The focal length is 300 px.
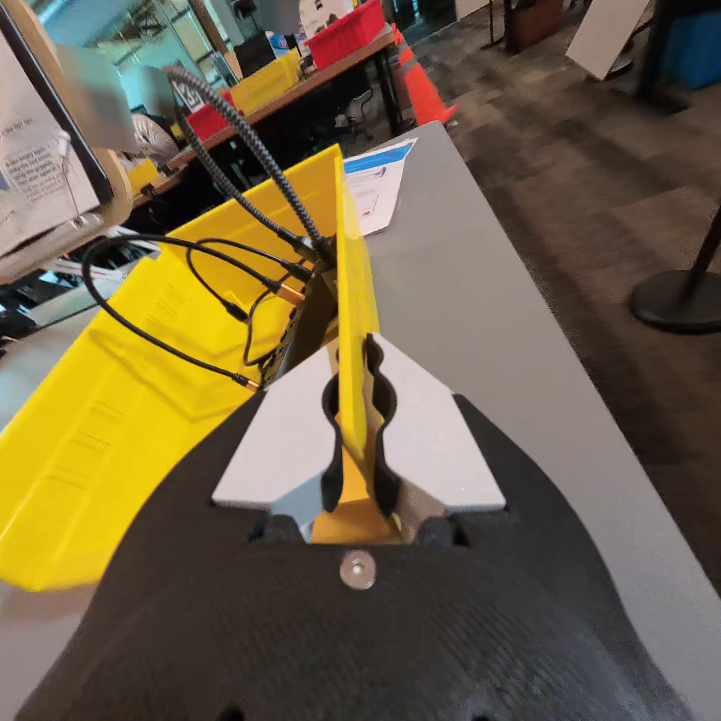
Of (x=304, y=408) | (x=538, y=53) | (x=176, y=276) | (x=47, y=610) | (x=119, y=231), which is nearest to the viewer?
(x=304, y=408)

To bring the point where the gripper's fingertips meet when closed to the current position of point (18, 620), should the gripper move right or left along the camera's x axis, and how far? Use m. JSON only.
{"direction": "left", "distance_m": 0.244}

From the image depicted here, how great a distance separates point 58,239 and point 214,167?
389 mm

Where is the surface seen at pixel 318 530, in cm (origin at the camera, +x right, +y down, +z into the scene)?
(-1.8, 7.5, 13.3)

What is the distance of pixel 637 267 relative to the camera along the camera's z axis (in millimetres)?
1028

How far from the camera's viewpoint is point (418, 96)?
2.371 metres

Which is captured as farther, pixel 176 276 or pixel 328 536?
pixel 176 276

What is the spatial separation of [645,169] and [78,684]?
1973 mm

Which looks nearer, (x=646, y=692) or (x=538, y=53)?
(x=646, y=692)

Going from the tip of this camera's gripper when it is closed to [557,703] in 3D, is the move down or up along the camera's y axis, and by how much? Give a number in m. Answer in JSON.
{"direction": "down", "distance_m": 0.057}

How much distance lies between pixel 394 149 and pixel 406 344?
1.431ft

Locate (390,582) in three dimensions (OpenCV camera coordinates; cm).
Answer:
(0.5, 3.6, 4.8)

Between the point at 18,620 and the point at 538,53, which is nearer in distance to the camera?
the point at 18,620

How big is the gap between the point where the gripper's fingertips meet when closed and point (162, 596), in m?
0.121

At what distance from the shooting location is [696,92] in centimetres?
148.4

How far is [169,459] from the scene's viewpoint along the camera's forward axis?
0.233 meters

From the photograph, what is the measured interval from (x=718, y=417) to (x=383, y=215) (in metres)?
0.928

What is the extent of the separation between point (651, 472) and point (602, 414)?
0.805 m

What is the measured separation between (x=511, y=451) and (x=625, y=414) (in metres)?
0.970

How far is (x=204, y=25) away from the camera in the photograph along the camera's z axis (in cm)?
446.1

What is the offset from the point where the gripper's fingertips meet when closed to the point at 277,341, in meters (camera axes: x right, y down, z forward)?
(-0.076, -0.003, 0.125)

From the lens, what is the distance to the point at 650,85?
1.543 m

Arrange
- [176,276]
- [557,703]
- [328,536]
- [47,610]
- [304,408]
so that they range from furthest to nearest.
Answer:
[176,276] > [47,610] > [328,536] > [304,408] > [557,703]

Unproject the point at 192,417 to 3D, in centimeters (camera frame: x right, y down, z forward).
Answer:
(-14.5, 4.9, 26.1)

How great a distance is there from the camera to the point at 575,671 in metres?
0.040

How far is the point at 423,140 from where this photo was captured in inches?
19.13

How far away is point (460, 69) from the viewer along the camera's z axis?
340.7cm
